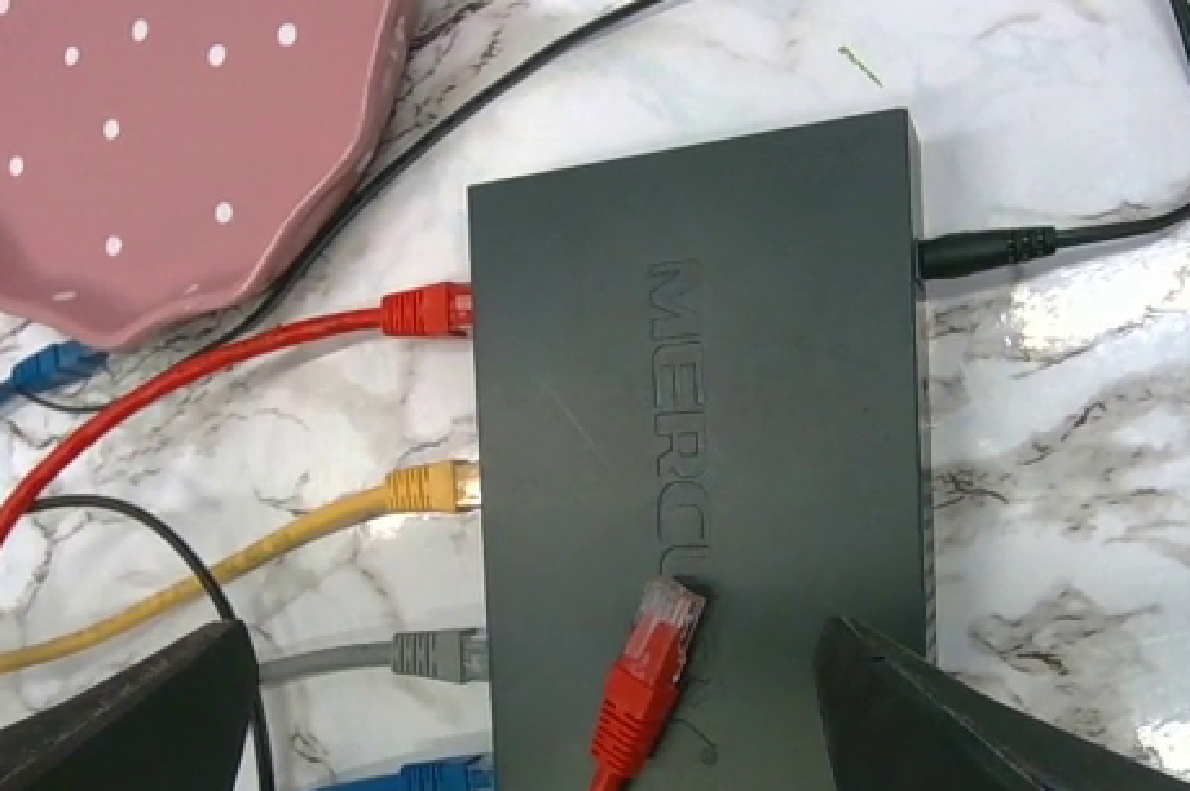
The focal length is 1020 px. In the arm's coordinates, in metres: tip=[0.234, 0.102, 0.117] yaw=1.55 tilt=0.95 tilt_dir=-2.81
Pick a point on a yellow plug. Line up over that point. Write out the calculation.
Yellow plug: at (446, 484)
Where the gripper would land: (683, 609)
Error right in the image ~ -0.068 m
Error up in the image ~ 0.028 m
Image right, in the arm's axes = (cos(yaw), sin(yaw)) = (cos(1.55), sin(1.55)) = (0.021, 1.000)
Image up, in the arm's axes = (-sin(yaw), cos(yaw)) = (-1.000, 0.021)
Move = error right * image right + error up * image up = -0.068 * (0.021, 1.000) + 0.028 * (-1.000, 0.021) = (-0.029, -0.067) m
New position = tip + move = (0.234, 0.102) + (-0.029, -0.067) = (0.205, 0.035) m
Distance to move = sqrt((-0.029)**2 + (-0.067)**2) = 0.073 m
Already lined up (within 0.02 m)? 0.073 >= 0.02, so no
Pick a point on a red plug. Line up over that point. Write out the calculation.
Red plug: at (435, 308)
Where the gripper would land: (683, 609)
Error right in the image ~ -0.070 m
Error up in the image ~ 0.072 m
Image right, in the arm's axes = (cos(yaw), sin(yaw)) = (cos(1.55), sin(1.55)) = (0.021, 1.000)
Image up, in the arm's axes = (-sin(yaw), cos(yaw)) = (-1.000, 0.021)
Move = error right * image right + error up * image up = -0.070 * (0.021, 1.000) + 0.072 * (-1.000, 0.021) = (-0.073, -0.068) m
New position = tip + move = (0.234, 0.102) + (-0.073, -0.068) = (0.161, 0.034) m
Distance to move = sqrt((-0.073)**2 + (-0.068)**2) = 0.100 m
Already lined up (within 0.02 m)? 0.100 >= 0.02, so no
